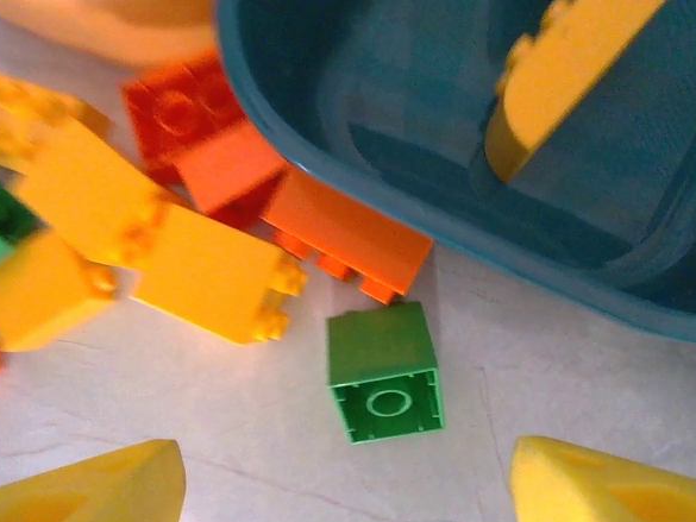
Which vertical adjustment, up or down in the camera picture, aims the jaws straight at the stray orange brick seen at (313, 217)? up
In this picture, the square yellow brick seen at (43, 290) is left of the gripper or right? left
Before grasping the green brick seen at (384, 385), should you move the gripper right? Yes
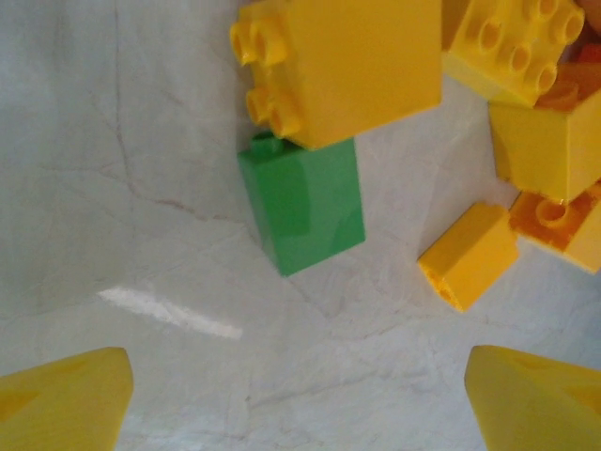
Which vertical adjustment, up or down in the camera picture, aims the jaws straight at the yellow lego seen at (343, 68)? up
In this picture, the orange lego seen at (566, 229) is left of the gripper or right? right
Before grasping the yellow brick seen at (476, 249), should you move the gripper right? Yes
